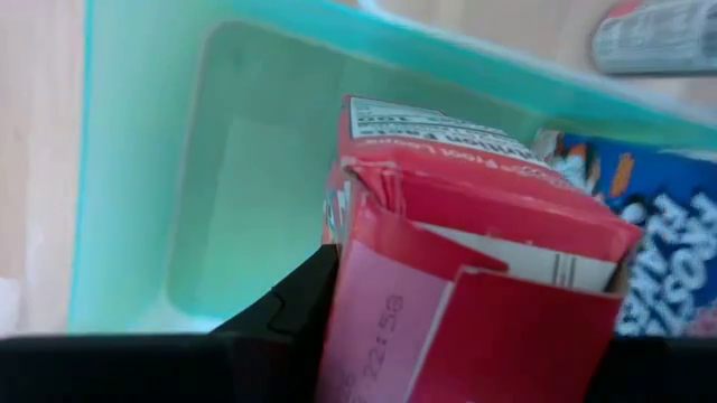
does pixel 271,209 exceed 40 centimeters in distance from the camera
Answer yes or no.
no
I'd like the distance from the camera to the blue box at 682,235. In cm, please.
10.1
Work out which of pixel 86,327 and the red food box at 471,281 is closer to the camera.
red food box at 471,281
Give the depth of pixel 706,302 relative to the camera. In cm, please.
9.3
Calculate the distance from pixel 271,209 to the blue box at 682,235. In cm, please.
16.6
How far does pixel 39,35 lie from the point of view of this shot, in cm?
16.5
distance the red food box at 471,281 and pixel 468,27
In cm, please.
15.4
